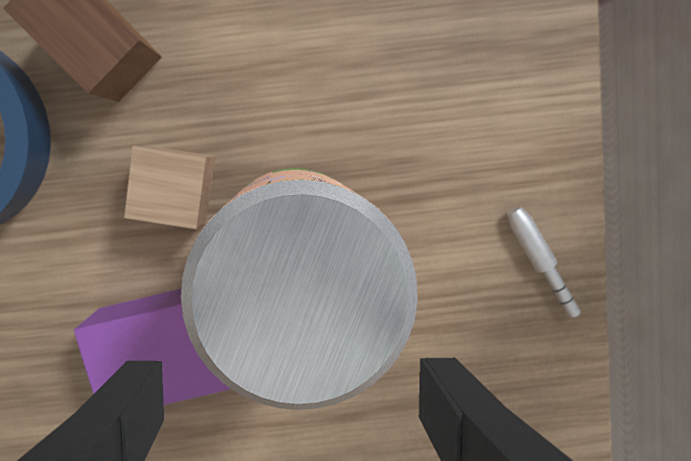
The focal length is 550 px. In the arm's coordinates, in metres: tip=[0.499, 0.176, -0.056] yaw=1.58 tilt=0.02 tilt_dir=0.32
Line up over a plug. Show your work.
Plug: at (540, 256)
Spot straight below the gripper: (290, 355)
Gap right in the picture ≈ 0.123 m
Gap up in the picture ≈ 0.010 m
Picture right, in the arm's axes = (cos(yaw), sin(yaw)) = (cos(1.58), sin(1.58)) = (-0.009, 1.000)
Picture up, in the arm's axes = (-sin(yaw), cos(yaw)) = (-1.000, -0.009)
Move = gap right * picture right + gap up * picture up = 0.123 * (-0.009, 1.000) + 0.010 * (-1.000, -0.009) = (-0.011, 0.123) m
Goal = tip + move = (0.499, 0.176) + (-0.011, 0.123) = (0.488, 0.299) m
Length of the move = sqrt((-0.011)^2 + 0.123^2) = 0.123 m
Already lined up (within 0.02 m)? 0.123 >= 0.02, so no
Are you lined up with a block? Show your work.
Block: at (146, 340)
Spot straight below the gripper: (290, 355)
Gap right in the picture ≈ -0.064 m
Gap up in the picture ≈ -0.021 m (measured parallel to the ground, though from here the point appears above the landing spot)
Picture right, in the arm's axes = (cos(yaw), sin(yaw)) = (cos(1.58), sin(1.58)) = (-0.009, 1.000)
Picture up, in the arm's axes = (-sin(yaw), cos(yaw)) = (-1.000, -0.009)
Move = gap right * picture right + gap up * picture up = -0.064 * (-0.009, 1.000) + (-0.021) * (-1.000, -0.009) = (0.022, -0.064) m
Goal = tip + move = (0.499, 0.176) + (0.022, -0.064) = (0.521, 0.112) m
Length of the move = sqrt(0.022^2 + (-0.064)^2) = 0.068 m
Lined up (within 0.02 m)? 0.068 >= 0.02, so no
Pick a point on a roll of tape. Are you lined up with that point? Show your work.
Roll of tape: at (18, 128)
Spot straight below the gripper: (290, 355)
Gap right in the picture ≈ -0.118 m
Gap up in the picture ≈ 0.074 m
Picture right, in the arm's axes = (cos(yaw), sin(yaw)) = (cos(1.58), sin(1.58)) = (-0.009, 1.000)
Picture up, in the arm's axes = (-sin(yaw), cos(yaw)) = (-1.000, -0.009)
Move = gap right * picture right + gap up * picture up = -0.118 * (-0.009, 1.000) + 0.074 * (-1.000, -0.009) = (-0.073, -0.119) m
Goal = tip + move = (0.499, 0.176) + (-0.073, -0.119) = (0.426, 0.057) m
Length of the move = sqrt((-0.073)^2 + (-0.119)^2) = 0.140 m
Lined up (within 0.02 m)? 0.140 >= 0.02, so no
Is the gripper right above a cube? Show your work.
Cube: at (169, 186)
Spot straight below the gripper: (290, 355)
Gap right in the picture ≈ -0.052 m
Gap up in the picture ≈ 0.047 m
Picture right, in the arm's axes = (cos(yaw), sin(yaw)) = (cos(1.58), sin(1.58)) = (-0.009, 1.000)
Picture up, in the arm's axes = (-sin(yaw), cos(yaw)) = (-1.000, -0.009)
Move = gap right * picture right + gap up * picture up = -0.052 * (-0.009, 1.000) + 0.047 * (-1.000, -0.009) = (-0.047, -0.052) m
Goal = tip + move = (0.499, 0.176) + (-0.047, -0.052) = (0.452, 0.124) m
Length of the move = sqrt((-0.047)^2 + (-0.052)^2) = 0.070 m
Lined up (within 0.02 m)? 0.070 >= 0.02, so no
